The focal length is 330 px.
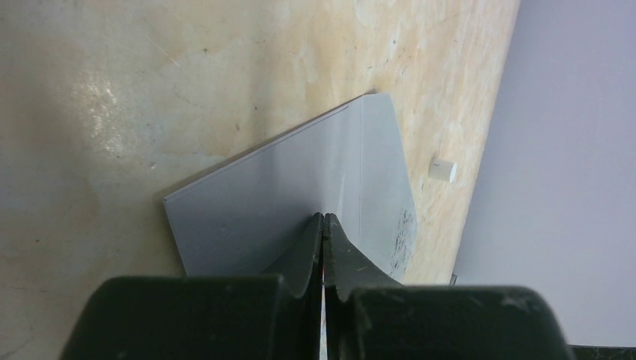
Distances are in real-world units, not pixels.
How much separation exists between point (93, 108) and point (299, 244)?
67 mm

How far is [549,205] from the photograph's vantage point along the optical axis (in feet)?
2.02

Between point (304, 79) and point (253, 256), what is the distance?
6.9cm

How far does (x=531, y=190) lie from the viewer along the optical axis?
0.63 metres

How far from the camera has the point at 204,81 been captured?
8.7 centimetres

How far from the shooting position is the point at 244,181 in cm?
10.7

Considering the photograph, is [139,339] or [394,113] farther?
[394,113]

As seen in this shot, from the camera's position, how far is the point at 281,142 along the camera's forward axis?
118 mm

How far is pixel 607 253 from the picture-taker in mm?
581

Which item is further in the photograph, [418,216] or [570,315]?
[570,315]

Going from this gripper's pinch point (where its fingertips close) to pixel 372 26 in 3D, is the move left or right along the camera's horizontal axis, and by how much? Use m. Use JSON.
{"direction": "right", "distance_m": 0.023}

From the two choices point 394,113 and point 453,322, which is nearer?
point 453,322

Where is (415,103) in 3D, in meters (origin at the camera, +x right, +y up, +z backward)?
(0.066, 0.055, -0.230)

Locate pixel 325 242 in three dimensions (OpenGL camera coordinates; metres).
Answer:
(0.001, -0.022, -0.112)

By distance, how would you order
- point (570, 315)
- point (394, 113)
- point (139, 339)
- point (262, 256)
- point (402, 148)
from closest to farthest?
point (139, 339)
point (262, 256)
point (394, 113)
point (402, 148)
point (570, 315)

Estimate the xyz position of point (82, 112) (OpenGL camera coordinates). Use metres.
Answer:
(-0.049, 0.014, -0.065)

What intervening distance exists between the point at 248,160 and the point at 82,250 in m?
0.05

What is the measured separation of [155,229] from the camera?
0.09 m

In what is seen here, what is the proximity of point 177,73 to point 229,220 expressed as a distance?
47 millimetres

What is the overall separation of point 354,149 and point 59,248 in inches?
4.89

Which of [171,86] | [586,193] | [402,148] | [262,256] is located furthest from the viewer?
[586,193]

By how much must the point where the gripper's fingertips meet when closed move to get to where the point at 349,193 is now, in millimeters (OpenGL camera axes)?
(14, 12, -23)

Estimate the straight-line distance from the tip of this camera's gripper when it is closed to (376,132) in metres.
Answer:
0.06

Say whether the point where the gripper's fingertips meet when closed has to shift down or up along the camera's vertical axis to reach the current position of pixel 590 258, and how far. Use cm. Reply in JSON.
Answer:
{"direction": "down", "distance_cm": 12.7}

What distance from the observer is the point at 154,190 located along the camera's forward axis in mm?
83

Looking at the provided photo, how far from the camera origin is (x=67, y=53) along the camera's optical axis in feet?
0.20

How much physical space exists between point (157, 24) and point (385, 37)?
12.3 centimetres
